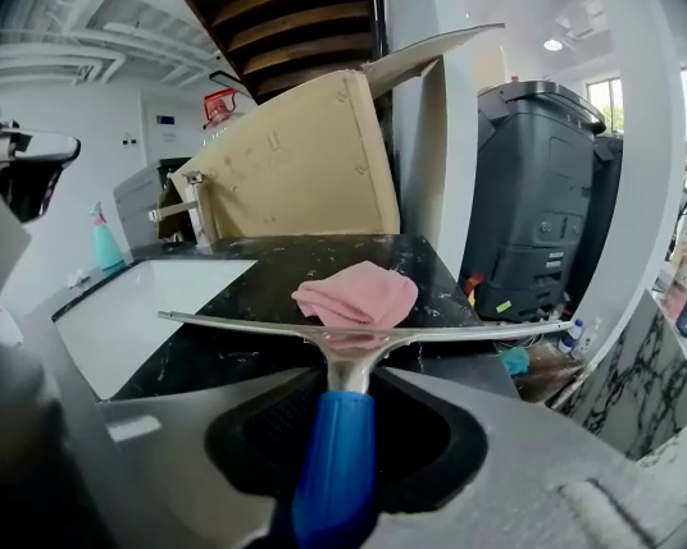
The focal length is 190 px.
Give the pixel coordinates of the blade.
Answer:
(360, 330)

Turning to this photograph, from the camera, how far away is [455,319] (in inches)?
5.93

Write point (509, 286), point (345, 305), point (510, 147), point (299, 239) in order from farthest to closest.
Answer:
point (509, 286) → point (510, 147) → point (299, 239) → point (345, 305)

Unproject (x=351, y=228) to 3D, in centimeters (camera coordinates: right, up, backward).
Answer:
(1.7, 9.3, -38.4)

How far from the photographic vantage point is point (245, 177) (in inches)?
13.87

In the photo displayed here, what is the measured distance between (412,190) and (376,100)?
139.9cm

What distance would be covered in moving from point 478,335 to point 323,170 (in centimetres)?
33.3

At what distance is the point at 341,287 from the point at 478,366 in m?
0.13

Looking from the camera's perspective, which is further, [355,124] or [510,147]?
[510,147]

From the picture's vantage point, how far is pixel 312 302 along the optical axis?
171 mm

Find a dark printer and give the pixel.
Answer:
(555,196)

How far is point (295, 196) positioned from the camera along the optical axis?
0.36 metres

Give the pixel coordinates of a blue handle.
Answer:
[336,465]

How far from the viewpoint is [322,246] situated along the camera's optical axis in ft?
1.10

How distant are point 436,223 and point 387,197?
12.60 inches

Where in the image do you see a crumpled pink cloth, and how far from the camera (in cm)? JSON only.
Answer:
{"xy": [355, 294], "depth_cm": 16.3}

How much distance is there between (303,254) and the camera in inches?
12.20

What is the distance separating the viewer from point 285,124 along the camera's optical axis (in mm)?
278

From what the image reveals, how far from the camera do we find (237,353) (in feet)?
0.43

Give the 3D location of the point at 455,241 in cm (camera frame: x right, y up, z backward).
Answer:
(35.2, 10.6, -55.1)

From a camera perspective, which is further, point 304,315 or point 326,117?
point 326,117
